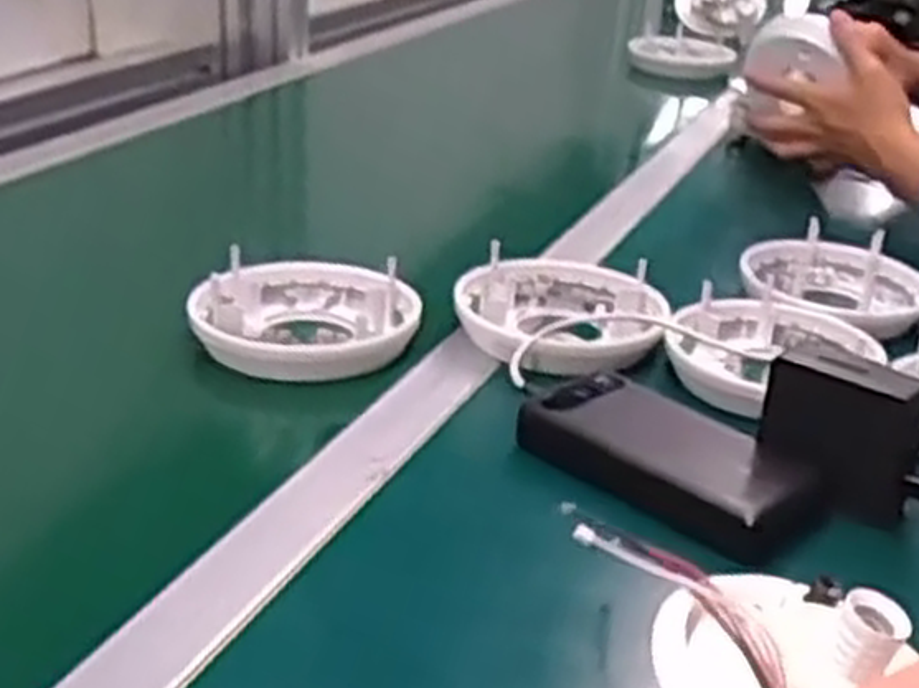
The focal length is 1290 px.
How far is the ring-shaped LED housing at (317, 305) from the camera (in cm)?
77.8
